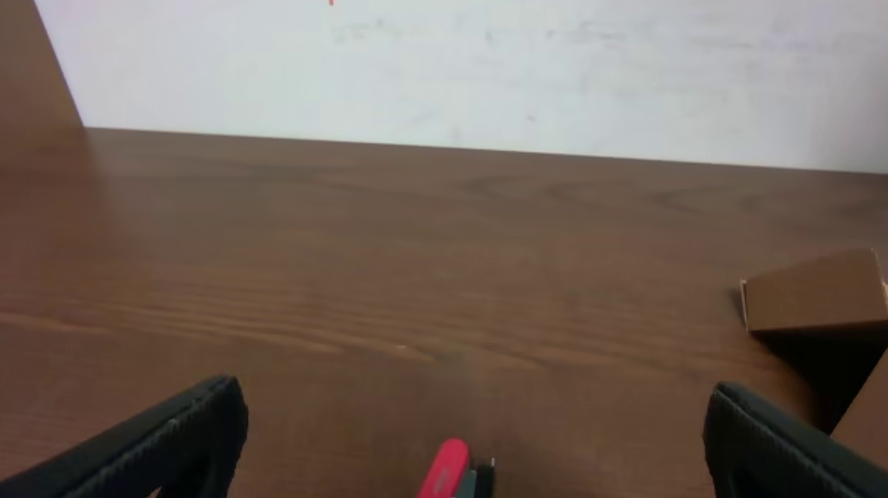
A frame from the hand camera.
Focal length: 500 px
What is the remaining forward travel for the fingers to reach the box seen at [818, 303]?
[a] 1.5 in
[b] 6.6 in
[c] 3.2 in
b
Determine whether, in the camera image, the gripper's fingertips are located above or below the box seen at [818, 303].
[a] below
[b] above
a
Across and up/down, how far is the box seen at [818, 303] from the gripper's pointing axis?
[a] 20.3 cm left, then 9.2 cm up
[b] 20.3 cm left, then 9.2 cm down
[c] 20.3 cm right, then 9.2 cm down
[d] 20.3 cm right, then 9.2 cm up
c
